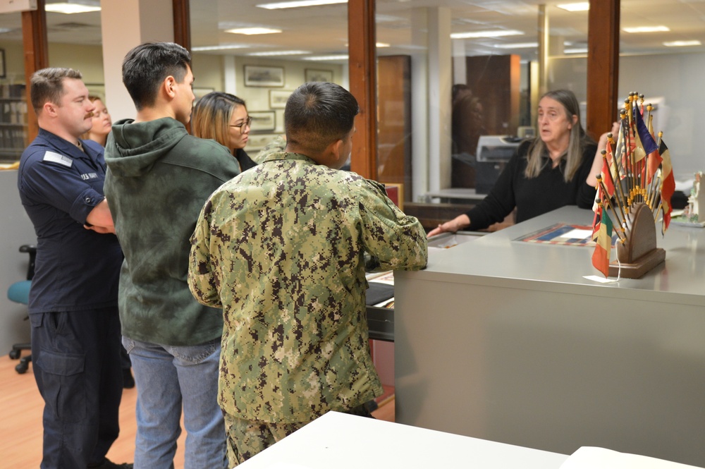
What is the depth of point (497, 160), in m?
4.094
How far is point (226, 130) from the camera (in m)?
2.984
